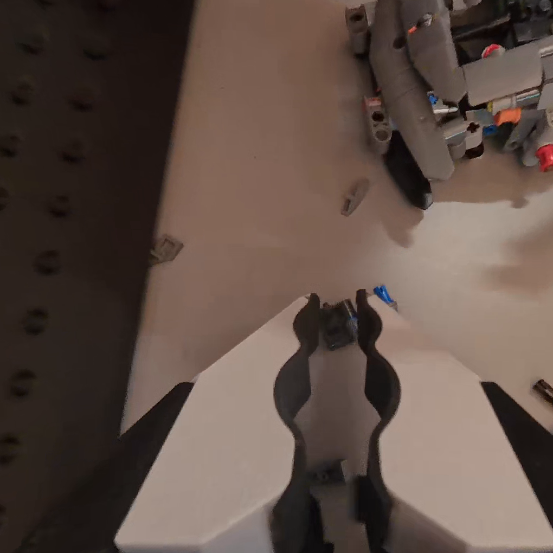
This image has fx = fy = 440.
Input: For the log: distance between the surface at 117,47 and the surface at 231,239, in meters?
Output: 0.086 meters
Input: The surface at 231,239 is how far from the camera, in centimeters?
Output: 18.9 centimeters
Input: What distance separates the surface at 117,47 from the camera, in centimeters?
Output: 19.9 centimeters
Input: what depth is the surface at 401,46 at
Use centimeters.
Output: 17.8 centimeters
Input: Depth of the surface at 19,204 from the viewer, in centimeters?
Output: 18.0 centimeters
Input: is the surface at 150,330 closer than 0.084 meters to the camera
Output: no
